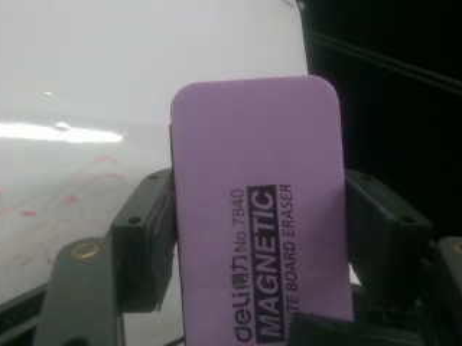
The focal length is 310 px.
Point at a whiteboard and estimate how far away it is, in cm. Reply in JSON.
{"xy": [55, 75], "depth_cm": 14.3}
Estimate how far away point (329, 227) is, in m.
0.082
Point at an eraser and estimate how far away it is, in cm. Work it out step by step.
Location: (257, 126)
Edges: (178, 217), (344, 206)
Apparent span = sqrt((344 - 178)^2 + (217 - 206)^2) = 166 px
Physical span: about 4.4 cm
Depth = focal length * physical span / apparent span = 310 * 4.4 / 166 = 8.2 cm
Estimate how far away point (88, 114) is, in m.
0.152
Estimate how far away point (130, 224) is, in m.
0.067
